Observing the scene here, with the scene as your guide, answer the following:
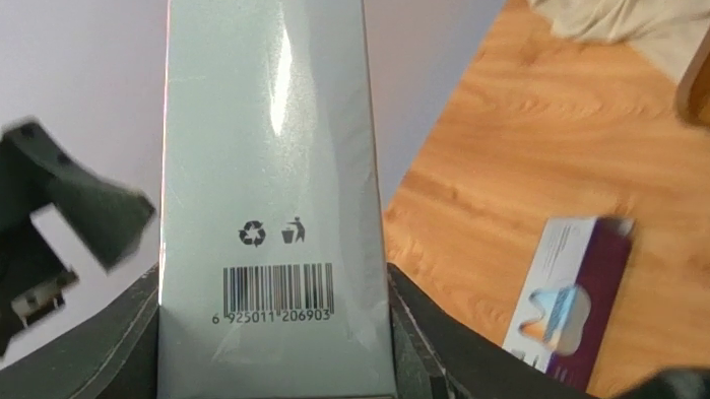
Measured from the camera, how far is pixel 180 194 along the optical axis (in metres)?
0.12

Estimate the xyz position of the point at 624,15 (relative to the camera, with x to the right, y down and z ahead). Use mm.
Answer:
(235, -163, 609)

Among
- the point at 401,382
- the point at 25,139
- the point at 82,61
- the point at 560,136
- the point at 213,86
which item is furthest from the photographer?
the point at 82,61

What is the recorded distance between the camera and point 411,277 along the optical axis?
2.335ft

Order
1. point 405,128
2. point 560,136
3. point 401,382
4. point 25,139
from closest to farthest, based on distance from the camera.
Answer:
1. point 401,382
2. point 25,139
3. point 560,136
4. point 405,128

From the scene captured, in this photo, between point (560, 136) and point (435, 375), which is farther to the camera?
point (560, 136)

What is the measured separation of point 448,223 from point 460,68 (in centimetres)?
26.4

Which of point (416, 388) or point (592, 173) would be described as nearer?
point (416, 388)

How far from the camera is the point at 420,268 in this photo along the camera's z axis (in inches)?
27.84

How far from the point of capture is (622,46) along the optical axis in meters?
0.63

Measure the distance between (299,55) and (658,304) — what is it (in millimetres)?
420

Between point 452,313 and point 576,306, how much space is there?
166mm

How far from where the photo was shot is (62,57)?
2.263 ft

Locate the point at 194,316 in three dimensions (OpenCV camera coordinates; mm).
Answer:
(-28, 21, 113)

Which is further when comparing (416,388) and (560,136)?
(560,136)

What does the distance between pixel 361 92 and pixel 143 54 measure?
65.8 cm

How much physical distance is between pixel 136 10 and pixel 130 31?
0.03 metres

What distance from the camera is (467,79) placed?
2.666ft

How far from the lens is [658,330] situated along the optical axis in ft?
1.53

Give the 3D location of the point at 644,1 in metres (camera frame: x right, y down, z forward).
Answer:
(0.247, -0.171, 0.595)

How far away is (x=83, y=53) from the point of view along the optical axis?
0.70 m

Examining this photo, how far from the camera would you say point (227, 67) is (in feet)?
0.42

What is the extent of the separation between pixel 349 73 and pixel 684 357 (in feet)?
1.30
